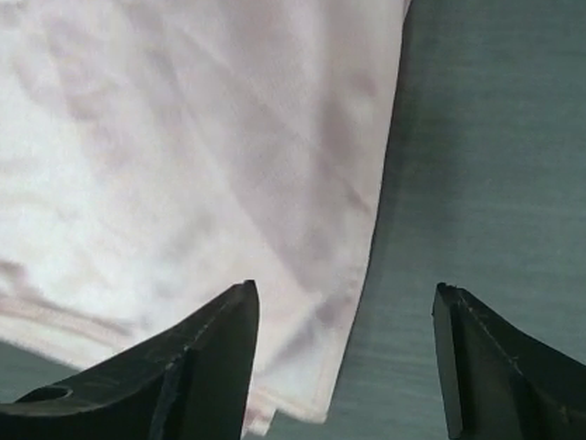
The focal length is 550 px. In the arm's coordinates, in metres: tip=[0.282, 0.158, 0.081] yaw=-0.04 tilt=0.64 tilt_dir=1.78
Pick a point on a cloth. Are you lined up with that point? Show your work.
Cloth: at (149, 83)
Where the gripper would land, going straight down: (381, 235)
Offset right in the picture ≈ -0.091 m
Offset up in the picture ≈ 0.056 m
Picture right, in the arm's axes = (cos(yaw), sin(yaw)) = (cos(-0.04), sin(-0.04)) = (0.999, -0.040)
Picture up, in the arm's axes = (-sin(yaw), cos(yaw)) = (0.040, 0.999)
Move = offset right · picture right + offset up · picture up = -0.091 · (0.999, -0.040) + 0.056 · (0.040, 0.999) = (-0.089, 0.060) m
Goal = tip + move = (0.282, 0.158) + (-0.089, 0.060) = (0.193, 0.218) m
Length of the move = √((-0.089)² + 0.060²) = 0.107 m
Lined up (within 0.02 m)? 0.107 ≥ 0.02, so no
